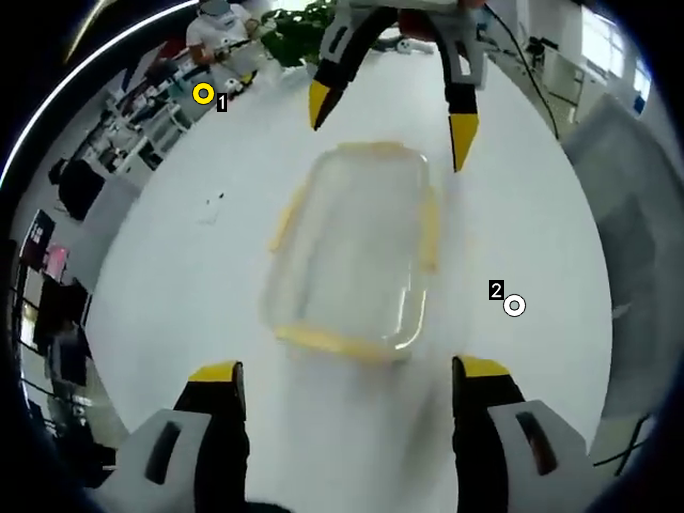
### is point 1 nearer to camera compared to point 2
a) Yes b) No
b

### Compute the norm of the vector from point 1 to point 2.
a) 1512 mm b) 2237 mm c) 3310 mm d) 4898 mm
c

